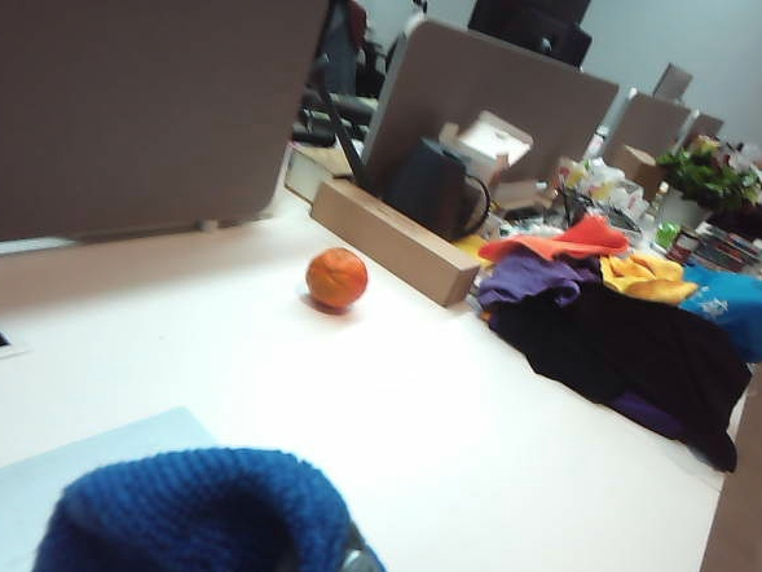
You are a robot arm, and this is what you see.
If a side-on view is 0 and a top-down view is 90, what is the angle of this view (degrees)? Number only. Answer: 25
